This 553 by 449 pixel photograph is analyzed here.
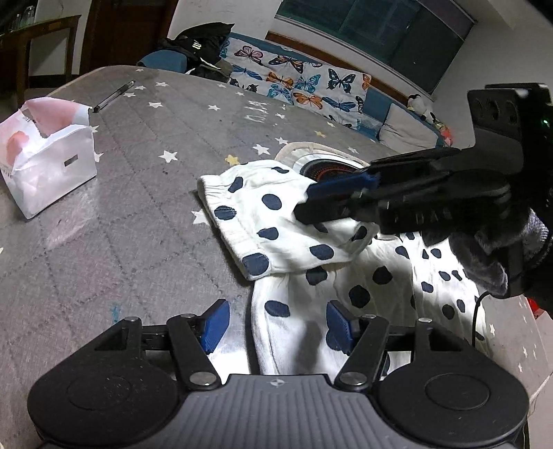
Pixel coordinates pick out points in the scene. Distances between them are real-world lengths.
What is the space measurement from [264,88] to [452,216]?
171.6cm

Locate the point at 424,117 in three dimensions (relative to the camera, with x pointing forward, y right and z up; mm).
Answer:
(1937, 1380, 1188)

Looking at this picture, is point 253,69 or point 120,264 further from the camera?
point 253,69

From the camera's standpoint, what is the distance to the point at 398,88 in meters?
2.239

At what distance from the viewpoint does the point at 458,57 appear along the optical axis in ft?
6.202

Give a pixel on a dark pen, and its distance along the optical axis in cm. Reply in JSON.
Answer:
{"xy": [114, 94], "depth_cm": 30.4}

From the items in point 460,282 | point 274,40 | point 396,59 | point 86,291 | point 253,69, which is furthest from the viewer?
point 396,59

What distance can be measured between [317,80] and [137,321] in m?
1.967

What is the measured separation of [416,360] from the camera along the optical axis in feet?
0.207

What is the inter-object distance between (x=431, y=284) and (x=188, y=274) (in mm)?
262

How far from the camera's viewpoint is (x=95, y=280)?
0.470 feet

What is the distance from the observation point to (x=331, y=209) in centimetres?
17.3

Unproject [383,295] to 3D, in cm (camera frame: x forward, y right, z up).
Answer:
(22.1, 9.7, -4.8)

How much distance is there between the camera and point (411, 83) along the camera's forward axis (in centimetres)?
225.1

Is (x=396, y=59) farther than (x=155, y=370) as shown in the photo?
Yes

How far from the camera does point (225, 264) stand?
0.196 meters

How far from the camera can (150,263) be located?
0.170 metres

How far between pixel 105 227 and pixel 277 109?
0.432 metres
